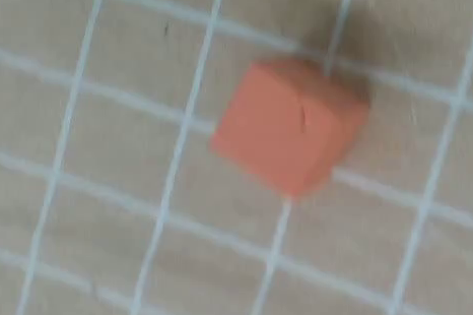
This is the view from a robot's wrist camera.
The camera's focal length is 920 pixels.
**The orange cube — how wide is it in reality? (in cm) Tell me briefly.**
My estimate is 4.4cm.

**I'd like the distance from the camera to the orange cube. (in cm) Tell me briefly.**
Around 30.0cm.

